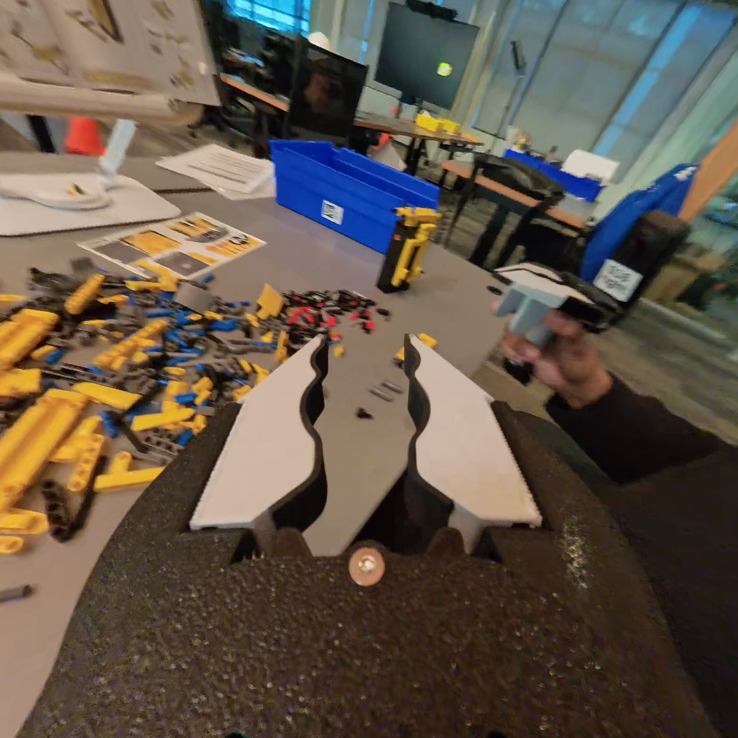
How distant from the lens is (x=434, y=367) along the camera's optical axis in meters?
0.110

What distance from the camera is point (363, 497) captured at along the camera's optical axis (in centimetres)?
24.0

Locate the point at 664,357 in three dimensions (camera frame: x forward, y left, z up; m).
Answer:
(2.472, -2.361, 0.091)

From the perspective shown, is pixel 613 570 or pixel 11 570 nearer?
pixel 613 570

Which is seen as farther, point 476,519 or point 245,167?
point 245,167

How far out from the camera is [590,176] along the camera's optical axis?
208.5 centimetres

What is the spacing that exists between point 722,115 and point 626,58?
5.461 feet

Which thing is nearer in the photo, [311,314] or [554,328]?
[554,328]

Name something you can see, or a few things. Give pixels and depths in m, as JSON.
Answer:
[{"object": "printed sheet", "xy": [172, 245], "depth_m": 0.418}, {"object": "grey table", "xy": [319, 255], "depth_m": 0.514}, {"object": "blue bin", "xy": [343, 187], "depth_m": 0.545}]

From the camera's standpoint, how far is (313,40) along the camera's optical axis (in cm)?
225.2

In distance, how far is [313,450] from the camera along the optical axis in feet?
0.255

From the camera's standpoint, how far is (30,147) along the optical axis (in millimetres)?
2082

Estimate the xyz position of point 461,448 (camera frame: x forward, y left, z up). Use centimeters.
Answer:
(7.9, -2.4, -2.0)

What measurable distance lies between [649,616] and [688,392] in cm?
303.2

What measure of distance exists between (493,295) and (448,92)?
20.020 feet

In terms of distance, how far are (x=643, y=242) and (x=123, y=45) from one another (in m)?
0.582

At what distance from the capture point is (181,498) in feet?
0.218

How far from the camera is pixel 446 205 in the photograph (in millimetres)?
3987
